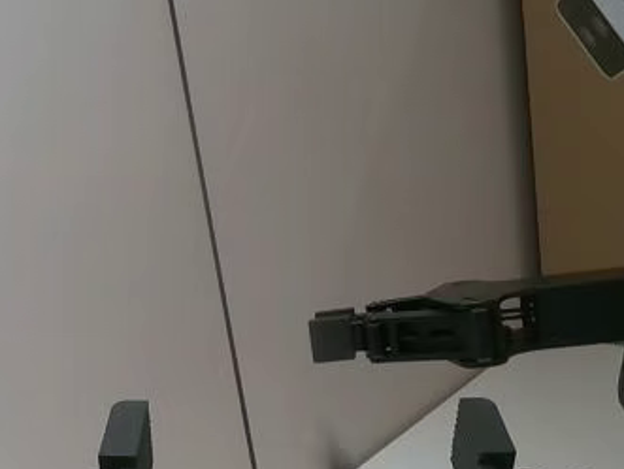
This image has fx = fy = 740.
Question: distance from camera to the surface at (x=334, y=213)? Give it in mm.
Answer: 582 millimeters

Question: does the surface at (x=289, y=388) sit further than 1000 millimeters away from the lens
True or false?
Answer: false

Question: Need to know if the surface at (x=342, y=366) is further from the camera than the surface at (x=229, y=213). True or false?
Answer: true

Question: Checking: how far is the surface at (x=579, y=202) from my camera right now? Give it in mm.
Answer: 762 millimeters

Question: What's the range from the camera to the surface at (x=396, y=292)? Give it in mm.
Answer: 648 millimeters

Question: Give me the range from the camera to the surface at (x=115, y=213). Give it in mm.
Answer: 430 millimeters

